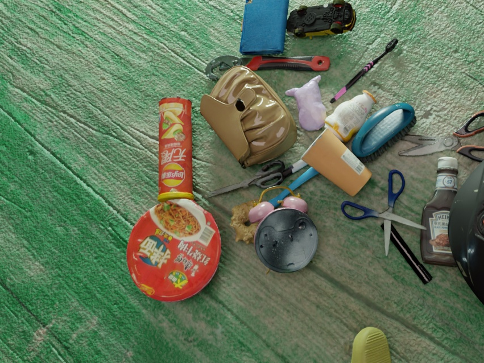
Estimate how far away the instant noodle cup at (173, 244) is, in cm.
101.3
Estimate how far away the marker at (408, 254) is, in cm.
94.8
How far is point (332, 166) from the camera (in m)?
0.942
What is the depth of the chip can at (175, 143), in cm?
107.1
